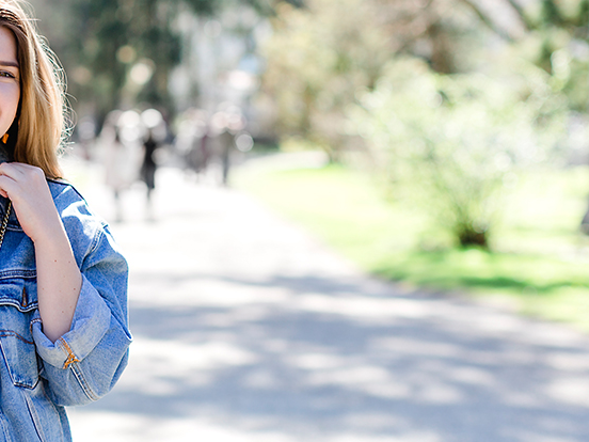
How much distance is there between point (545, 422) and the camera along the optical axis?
5649mm

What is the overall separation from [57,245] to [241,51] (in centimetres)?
6102

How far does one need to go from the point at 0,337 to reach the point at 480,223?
12.1 metres

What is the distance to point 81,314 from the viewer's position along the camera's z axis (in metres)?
1.87

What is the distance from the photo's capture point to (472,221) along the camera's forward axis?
44.5 ft

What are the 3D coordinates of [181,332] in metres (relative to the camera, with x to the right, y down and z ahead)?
(-0.94, 0.93, 7.94)

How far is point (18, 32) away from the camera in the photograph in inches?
77.4

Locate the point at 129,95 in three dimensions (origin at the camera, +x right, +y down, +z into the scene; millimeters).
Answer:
(-8111, -6175, 46506)

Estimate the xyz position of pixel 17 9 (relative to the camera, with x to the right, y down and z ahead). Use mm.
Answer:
(-588, -451, 1990)

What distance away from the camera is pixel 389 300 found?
9795mm

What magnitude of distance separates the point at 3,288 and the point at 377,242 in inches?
498

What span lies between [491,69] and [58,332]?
125ft

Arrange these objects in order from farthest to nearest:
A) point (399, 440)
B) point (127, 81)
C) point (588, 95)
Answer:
1. point (127, 81)
2. point (588, 95)
3. point (399, 440)

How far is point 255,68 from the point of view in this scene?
70352 mm

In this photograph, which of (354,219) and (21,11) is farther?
(354,219)

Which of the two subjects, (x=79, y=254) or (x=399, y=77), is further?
(x=399, y=77)

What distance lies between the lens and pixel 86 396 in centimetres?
192

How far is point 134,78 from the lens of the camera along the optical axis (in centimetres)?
4625

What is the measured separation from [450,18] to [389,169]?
20.2 m

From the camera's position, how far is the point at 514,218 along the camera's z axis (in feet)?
46.2

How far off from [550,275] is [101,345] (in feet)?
32.9

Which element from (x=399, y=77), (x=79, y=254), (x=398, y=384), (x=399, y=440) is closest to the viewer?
(x=79, y=254)

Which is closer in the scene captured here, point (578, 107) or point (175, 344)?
point (175, 344)
